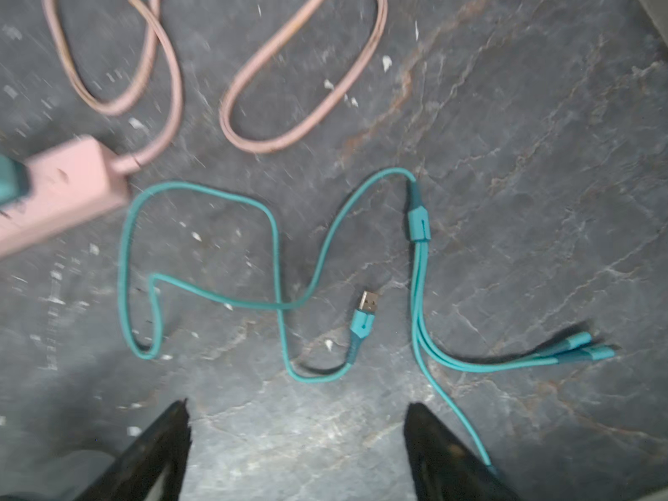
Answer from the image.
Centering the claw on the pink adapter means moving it 0.158 meters to the left and 0.038 meters up.
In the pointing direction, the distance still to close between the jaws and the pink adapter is 0.133 meters.
